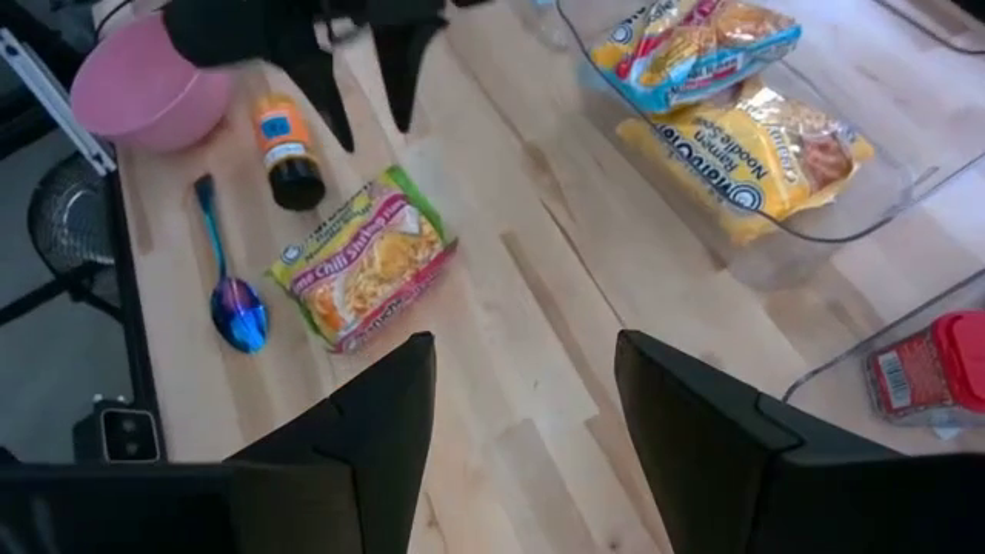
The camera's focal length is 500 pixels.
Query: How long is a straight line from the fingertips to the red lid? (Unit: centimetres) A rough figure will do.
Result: About 25 centimetres.
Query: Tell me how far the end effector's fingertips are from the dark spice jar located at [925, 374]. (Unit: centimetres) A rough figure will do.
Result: About 26 centimetres.
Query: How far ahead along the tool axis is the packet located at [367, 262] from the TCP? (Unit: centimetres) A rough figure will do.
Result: About 26 centimetres.
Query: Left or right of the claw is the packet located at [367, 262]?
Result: Left.
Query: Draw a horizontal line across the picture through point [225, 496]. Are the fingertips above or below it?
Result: Above.
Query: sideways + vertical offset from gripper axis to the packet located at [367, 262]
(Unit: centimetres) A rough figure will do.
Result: Left by 10 centimetres; down by 7 centimetres.
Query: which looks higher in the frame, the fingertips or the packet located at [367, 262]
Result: The packet located at [367, 262].
